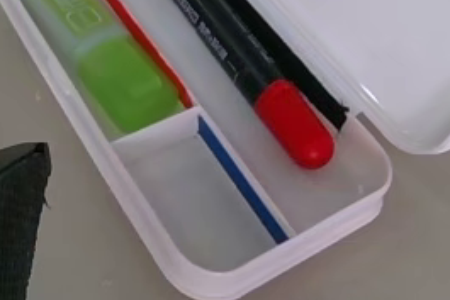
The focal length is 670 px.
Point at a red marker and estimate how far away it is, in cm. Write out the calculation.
Location: (277, 102)
Edge pixels: (224, 67), (259, 40)
Size in pixels = √((259 - 224)² + (67 - 40)²) = 44 px
True size ≈ 1.7 cm
Depth = focal length × true size / size in pixels = 670 × 1.7 / 44 = 25.9 cm
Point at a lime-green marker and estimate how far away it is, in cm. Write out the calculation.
Location: (92, 43)
Edge pixels: (59, 55), (110, 13)
Size in pixels = √((110 - 59)² + (55 - 13)²) = 66 px
True size ≈ 2.7 cm
Depth = focal length × true size / size in pixels = 670 × 2.7 / 66 = 27.4 cm
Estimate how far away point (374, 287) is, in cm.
22.0
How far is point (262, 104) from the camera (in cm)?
24.5
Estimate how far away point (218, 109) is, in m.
0.251
